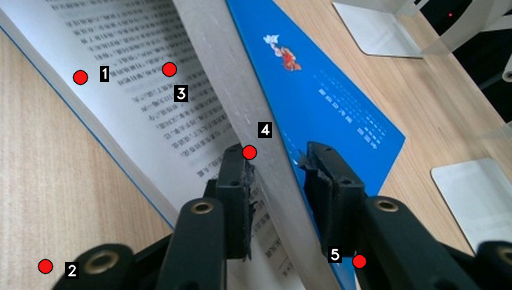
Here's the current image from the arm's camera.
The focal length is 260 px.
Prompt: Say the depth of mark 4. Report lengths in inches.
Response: 3.6

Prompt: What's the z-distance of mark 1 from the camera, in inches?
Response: 5.4

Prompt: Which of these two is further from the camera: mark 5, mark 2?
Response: mark 2

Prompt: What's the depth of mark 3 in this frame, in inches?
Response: 6.6

